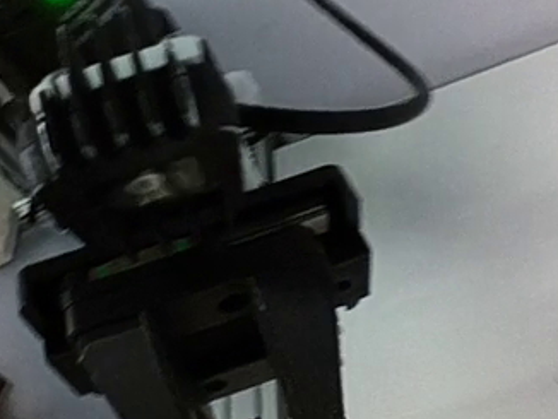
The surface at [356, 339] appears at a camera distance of 48.7 centimetres.
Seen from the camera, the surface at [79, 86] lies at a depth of 8.5 centimetres.
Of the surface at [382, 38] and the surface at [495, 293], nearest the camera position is the surface at [495, 293].
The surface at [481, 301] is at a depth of 45.3 centimetres.
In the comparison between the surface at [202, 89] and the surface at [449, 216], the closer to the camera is the surface at [202, 89].
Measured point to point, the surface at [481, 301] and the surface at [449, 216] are 9.4 centimetres apart.
